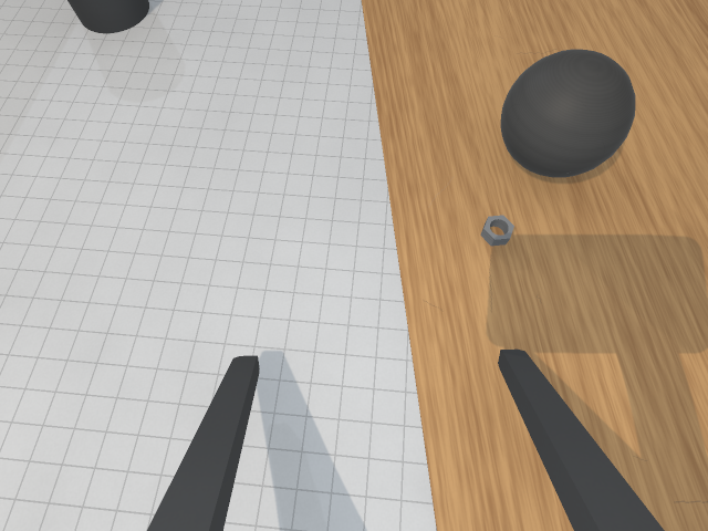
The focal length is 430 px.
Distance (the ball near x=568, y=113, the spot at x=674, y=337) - 8.1 centimetres
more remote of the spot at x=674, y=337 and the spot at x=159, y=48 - The spot at x=159, y=48
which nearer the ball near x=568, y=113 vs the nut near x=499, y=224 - The ball
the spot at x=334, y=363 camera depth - 13.8 centimetres
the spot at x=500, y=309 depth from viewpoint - 14.5 centimetres
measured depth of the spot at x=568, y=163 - 14.3 centimetres
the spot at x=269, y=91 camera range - 18.9 centimetres
